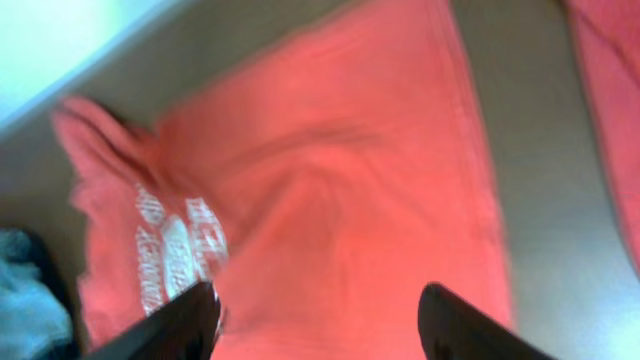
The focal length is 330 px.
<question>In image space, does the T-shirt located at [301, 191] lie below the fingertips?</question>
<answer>No</answer>
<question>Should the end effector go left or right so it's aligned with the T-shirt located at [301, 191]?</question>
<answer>Left</answer>
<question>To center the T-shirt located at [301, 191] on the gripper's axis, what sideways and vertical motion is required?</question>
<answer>2.1 centimeters left; 10.5 centimeters down</answer>
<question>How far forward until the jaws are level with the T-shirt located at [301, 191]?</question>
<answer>Approximately 27.8 centimeters</answer>
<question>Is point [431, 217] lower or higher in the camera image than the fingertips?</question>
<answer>Higher</answer>
